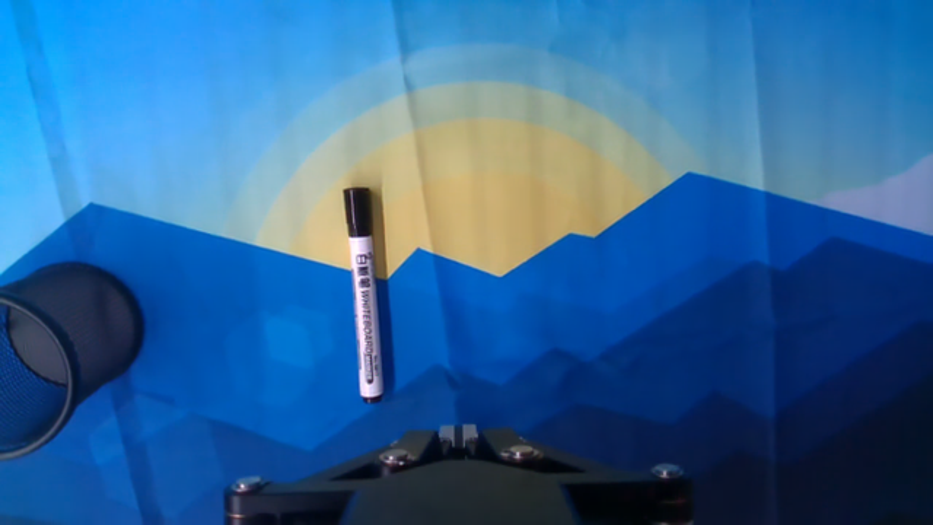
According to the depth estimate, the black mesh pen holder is 35 centimeters from the camera.
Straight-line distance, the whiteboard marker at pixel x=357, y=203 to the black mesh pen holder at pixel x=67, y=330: 17 centimeters.
